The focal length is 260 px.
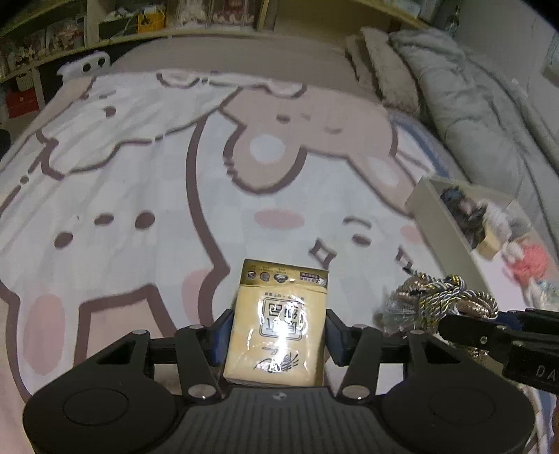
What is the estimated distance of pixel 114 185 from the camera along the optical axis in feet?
0.74

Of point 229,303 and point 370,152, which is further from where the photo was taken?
point 370,152

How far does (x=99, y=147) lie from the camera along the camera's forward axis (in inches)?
9.81

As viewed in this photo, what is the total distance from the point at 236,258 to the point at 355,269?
0.362 feet

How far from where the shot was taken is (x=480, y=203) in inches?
13.26

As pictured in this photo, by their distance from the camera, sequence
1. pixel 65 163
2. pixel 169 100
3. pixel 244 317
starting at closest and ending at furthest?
pixel 244 317 < pixel 65 163 < pixel 169 100

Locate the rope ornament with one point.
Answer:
(440,300)

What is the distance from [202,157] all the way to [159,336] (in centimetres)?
20.4

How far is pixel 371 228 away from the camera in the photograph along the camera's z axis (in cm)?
27.6

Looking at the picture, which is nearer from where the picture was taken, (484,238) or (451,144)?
(484,238)

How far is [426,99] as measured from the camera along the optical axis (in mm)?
547

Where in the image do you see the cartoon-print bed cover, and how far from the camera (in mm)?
[147,168], 247 mm

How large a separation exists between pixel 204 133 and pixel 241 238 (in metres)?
0.17

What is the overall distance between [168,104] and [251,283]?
0.35 m

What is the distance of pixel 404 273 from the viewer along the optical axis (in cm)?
25.3

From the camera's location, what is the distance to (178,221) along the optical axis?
0.22 meters

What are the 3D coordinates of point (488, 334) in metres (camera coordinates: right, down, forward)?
(0.135, 0.050, 0.122)

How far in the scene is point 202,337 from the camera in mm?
105

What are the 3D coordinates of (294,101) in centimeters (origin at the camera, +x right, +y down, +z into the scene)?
(2.8, -27.8, 41.1)
